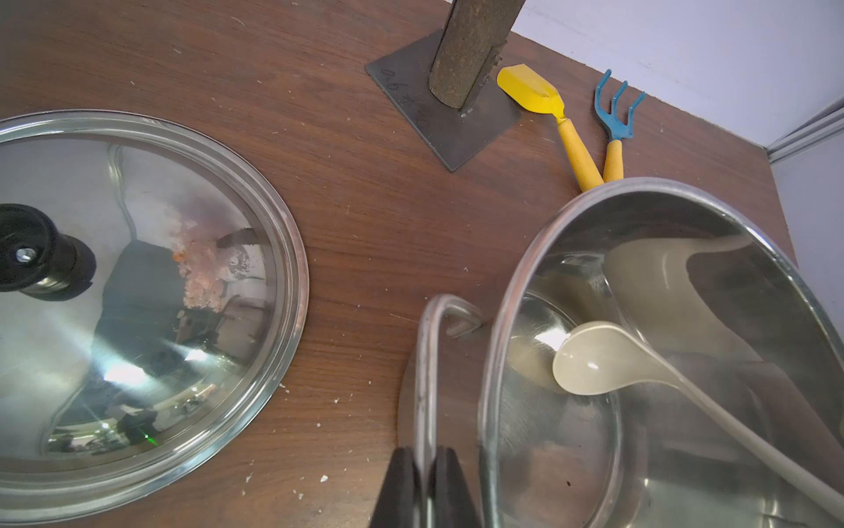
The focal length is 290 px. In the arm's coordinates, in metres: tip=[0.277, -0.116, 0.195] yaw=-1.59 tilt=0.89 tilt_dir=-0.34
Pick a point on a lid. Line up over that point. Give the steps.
Lid: pixel (137, 296)
Where the gripper would land: (422, 444)
Gap right in the picture: about -0.160 m
Gap up in the picture: about 0.078 m
Picture right, in the arm's axes = (cos(yaw), sin(yaw)) = (cos(-1.59), sin(-1.59)) = (-0.019, -1.000)
Picture up, in the arm's axes = (-sin(yaw), cos(yaw)) = (1.000, -0.019)
Move = gap right * picture right + gap up * picture up = -0.160 * (-0.019, -1.000) + 0.078 * (1.000, -0.019) = (0.081, 0.159) m
New position = tip + move = (0.277, -0.116) + (0.081, 0.159) = (0.358, 0.043) m
Length of the move = sqrt(0.081^2 + 0.159^2) = 0.178 m
Lined up before the move (within 0.02 m)? 0.178 >= 0.02, so no
